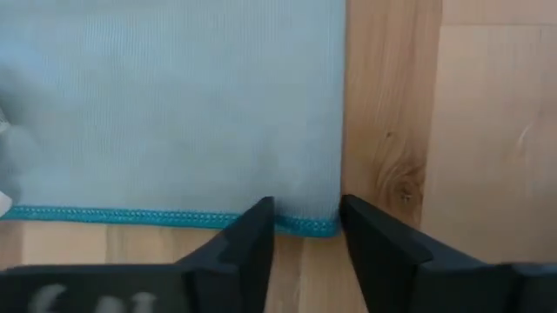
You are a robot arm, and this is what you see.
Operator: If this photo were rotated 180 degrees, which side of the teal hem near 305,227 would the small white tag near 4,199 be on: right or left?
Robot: right
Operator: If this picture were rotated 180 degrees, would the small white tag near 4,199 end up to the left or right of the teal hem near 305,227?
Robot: right
